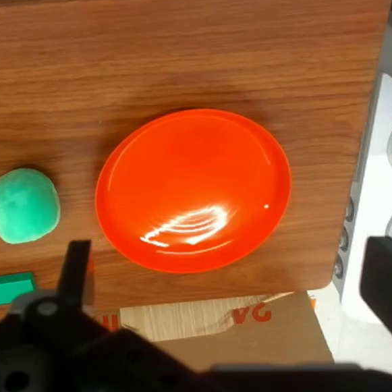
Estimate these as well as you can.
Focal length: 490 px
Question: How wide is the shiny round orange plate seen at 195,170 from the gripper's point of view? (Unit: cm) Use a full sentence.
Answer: Edge to edge, the shiny round orange plate seen at 195,170 spans 18.4cm.

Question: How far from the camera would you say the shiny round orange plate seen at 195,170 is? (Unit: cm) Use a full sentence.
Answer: Relative to the camera, the shiny round orange plate seen at 195,170 sits at a depth of 46.3cm.

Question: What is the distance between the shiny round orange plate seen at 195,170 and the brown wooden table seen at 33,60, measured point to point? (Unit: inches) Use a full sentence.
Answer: Measured point to point, the shiny round orange plate seen at 195,170 and the brown wooden table seen at 33,60 are 6.8in apart.

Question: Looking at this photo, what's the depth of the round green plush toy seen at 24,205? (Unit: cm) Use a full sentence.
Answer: From the lens, the round green plush toy seen at 24,205 is about 41.0cm away.

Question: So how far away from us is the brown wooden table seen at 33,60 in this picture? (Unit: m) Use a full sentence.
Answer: Seen from the camera, the brown wooden table seen at 33,60 lies at a depth of 0.396m.

